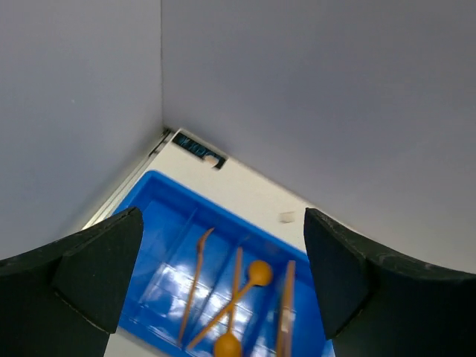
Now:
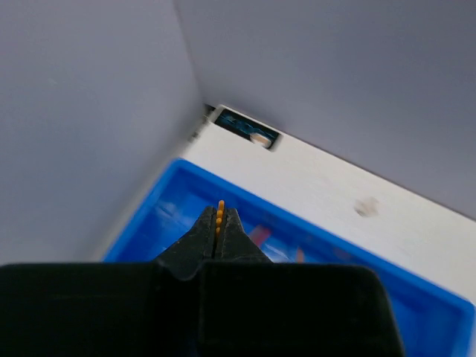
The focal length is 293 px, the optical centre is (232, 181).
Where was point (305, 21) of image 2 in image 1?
[259, 84]
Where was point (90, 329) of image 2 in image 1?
on the gripper
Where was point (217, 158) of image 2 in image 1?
[175, 172]
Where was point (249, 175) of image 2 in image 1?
[201, 188]
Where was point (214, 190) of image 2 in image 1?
[178, 196]
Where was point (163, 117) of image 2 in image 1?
[131, 133]
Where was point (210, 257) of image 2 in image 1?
on the gripper
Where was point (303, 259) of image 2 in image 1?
[242, 254]
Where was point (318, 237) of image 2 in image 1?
[257, 235]
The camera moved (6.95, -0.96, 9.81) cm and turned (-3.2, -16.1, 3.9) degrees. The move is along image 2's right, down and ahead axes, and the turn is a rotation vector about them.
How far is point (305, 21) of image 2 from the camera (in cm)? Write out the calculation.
Match in image 1: (259, 84)
Lens distortion: small
Without the rotation = (259, 84) rotated by (3.2, 16.1, -3.9) degrees = (340, 53)
Parallax in x = 340 − 305 = 35 px
Pixels from centre = 340 − 232 = 108 px
Depth = (focal length × move right − pixels from centre × move ahead) ÷ parallax = (293 × 6.95 − 108 × 9.81) ÷ 35 = (2036.35 − 1059.48) ÷ 35 = 976.87 ÷ 35 = 27.9 cm
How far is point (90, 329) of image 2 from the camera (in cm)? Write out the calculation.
Match in image 1: it moves with the camera, so can't triangulate
Depth by eye ≈ 3.0 cm
